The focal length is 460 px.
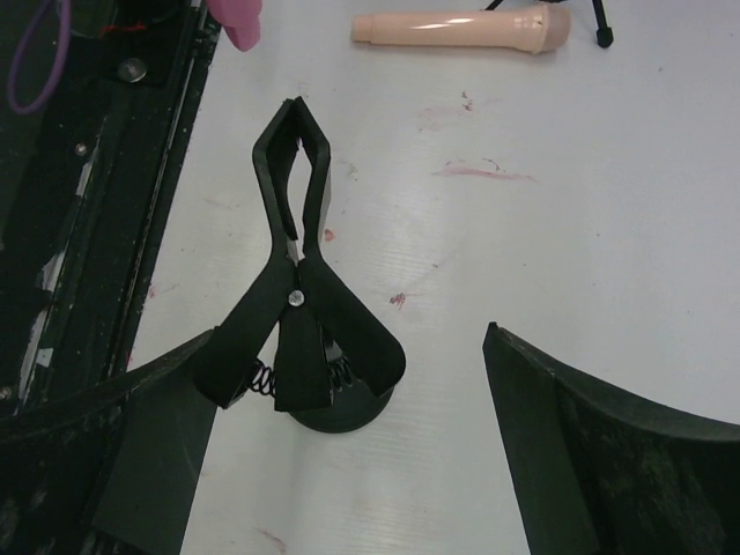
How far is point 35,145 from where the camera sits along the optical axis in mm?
452

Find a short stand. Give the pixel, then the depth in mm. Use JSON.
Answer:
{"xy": [295, 301], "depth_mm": 113}

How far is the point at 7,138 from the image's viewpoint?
453 millimetres

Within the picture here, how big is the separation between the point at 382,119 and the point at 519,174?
0.511 ft

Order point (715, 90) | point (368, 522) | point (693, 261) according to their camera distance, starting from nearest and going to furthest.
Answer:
point (368, 522), point (693, 261), point (715, 90)

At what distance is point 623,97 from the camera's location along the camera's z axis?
1.658 ft

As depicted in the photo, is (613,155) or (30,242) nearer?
(30,242)

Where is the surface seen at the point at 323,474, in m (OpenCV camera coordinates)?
(-0.043, 0.167, 0.388)

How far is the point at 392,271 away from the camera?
0.44 m

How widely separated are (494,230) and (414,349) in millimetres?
145

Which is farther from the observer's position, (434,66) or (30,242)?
(434,66)

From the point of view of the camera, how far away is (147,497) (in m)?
0.10

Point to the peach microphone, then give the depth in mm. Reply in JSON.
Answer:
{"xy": [463, 26], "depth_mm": 484}

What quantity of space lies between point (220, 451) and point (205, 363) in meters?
0.31

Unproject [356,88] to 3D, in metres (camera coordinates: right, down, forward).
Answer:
(-0.018, -0.208, 0.491)

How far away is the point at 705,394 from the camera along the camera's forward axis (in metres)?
0.42

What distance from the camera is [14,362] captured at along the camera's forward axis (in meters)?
0.40

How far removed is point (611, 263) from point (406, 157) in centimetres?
23.3

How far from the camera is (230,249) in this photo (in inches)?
17.19
